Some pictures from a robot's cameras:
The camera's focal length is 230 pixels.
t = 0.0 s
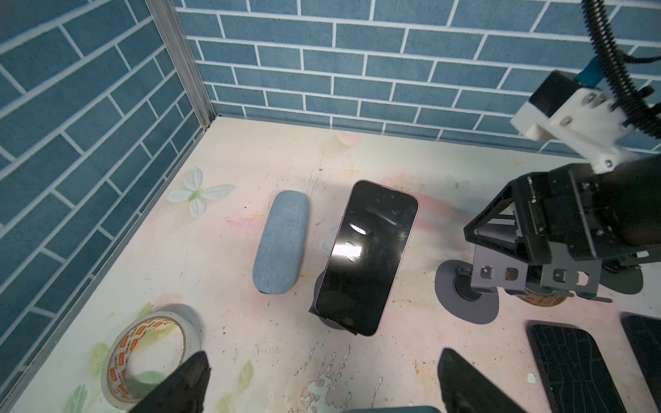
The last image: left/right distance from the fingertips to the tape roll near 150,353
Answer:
20.6 centimetres left.
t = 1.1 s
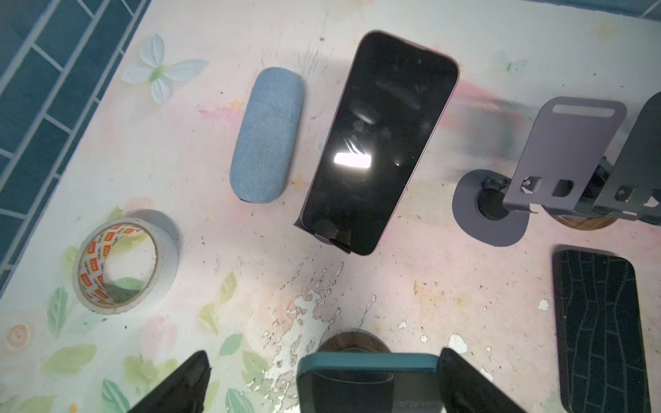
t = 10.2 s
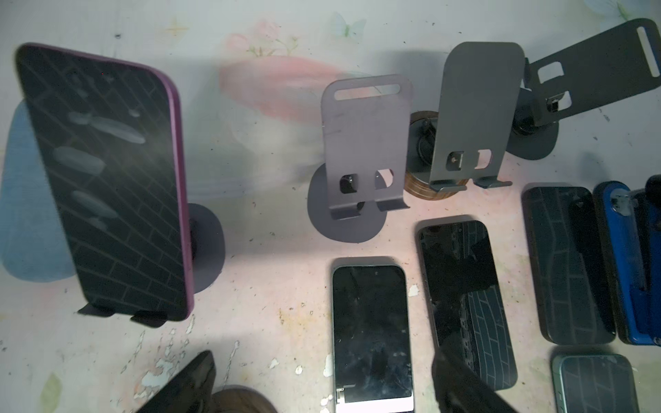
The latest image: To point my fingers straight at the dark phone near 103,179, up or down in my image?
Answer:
Up.
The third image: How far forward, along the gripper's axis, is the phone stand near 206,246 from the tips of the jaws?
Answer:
13.1 centimetres.
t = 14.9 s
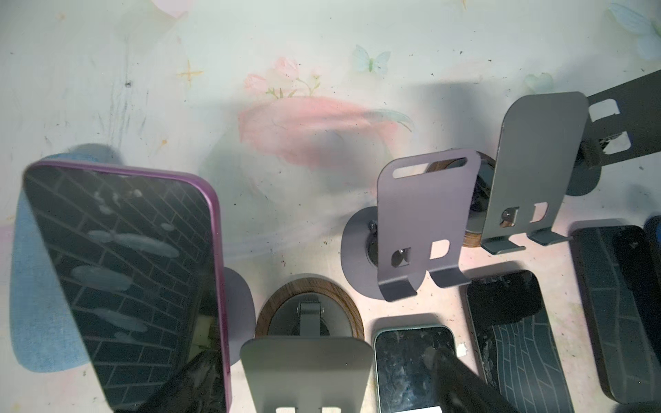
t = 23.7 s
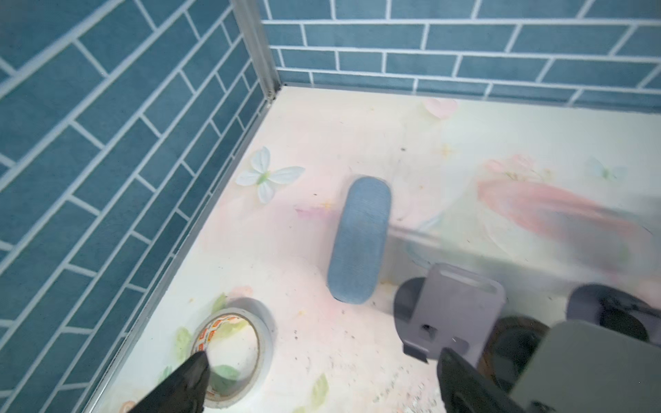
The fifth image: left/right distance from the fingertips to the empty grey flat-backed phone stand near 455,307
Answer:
11.2 centimetres right.
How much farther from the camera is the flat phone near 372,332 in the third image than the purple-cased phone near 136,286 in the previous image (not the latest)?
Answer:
11.1 centimetres.
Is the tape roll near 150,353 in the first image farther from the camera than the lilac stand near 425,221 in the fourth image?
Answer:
Yes.
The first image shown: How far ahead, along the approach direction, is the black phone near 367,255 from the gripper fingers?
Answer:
14.3 centimetres.
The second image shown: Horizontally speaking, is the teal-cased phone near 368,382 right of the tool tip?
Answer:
Yes.
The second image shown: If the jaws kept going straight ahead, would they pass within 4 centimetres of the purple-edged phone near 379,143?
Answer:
No.
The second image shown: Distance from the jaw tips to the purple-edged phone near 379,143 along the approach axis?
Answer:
12.1 centimetres.
